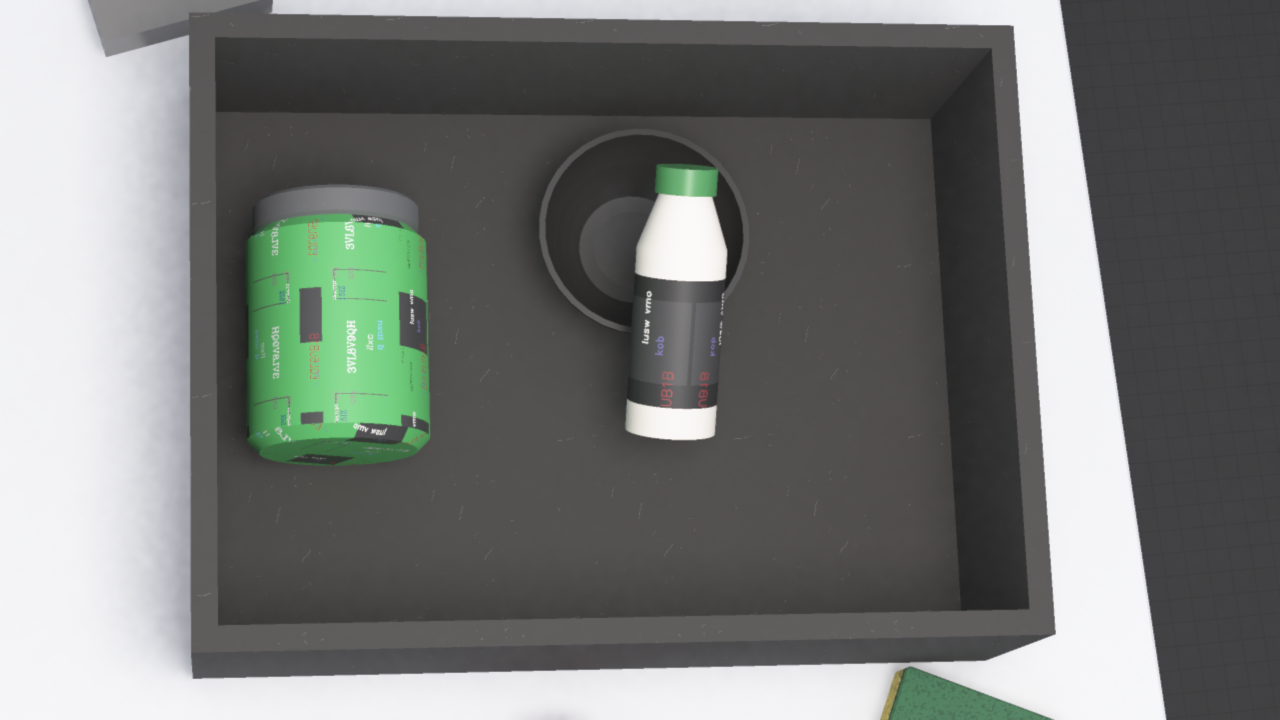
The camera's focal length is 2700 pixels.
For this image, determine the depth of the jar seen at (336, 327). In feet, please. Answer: 4.2 feet
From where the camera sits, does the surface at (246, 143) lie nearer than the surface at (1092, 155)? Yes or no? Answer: Yes
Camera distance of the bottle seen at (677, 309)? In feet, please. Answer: 4.3 feet
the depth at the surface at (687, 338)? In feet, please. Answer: 4.3 feet
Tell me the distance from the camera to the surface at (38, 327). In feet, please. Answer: 4.4 feet
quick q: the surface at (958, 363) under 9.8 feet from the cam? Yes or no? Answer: Yes
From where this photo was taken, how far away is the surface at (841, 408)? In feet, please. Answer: 4.6 feet
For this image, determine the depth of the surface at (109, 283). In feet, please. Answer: 4.4 feet
